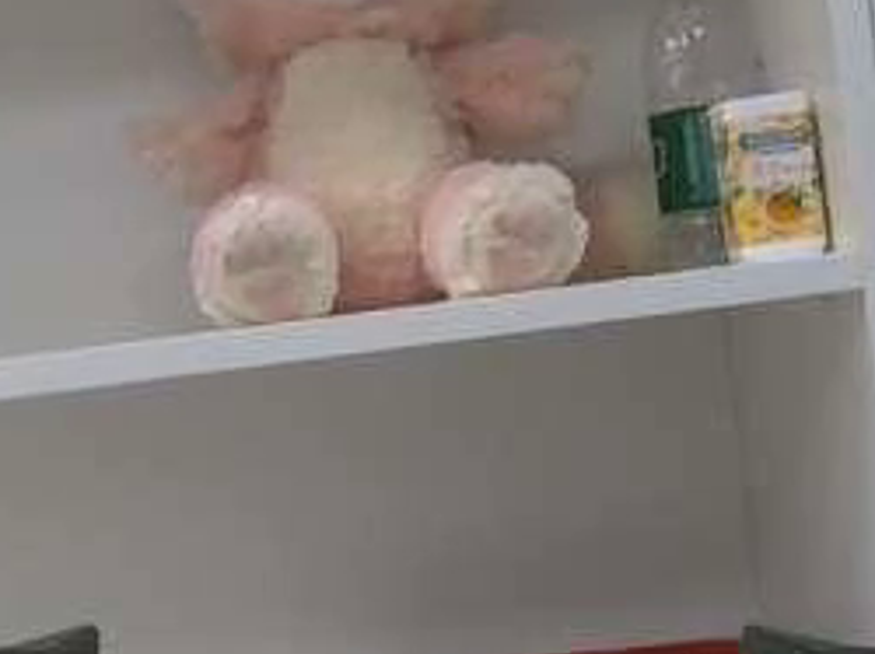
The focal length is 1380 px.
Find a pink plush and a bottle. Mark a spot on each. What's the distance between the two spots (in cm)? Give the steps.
Pink plush: pixel (334, 169), depth: about 72.2 cm
Bottle: pixel (684, 89), depth: about 72.5 cm
Gap in the image plane: about 18.9 cm
Depth gap = 72.5 - 72.2 = 0.3 cm
Distance = sqrt(gap in the image plane^2 + depth gap^2) = sqrt(18.9^2 + 0.3^2) = 18.9 cm
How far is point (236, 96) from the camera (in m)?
0.761
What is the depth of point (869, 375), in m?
0.642
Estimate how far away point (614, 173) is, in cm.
84.7
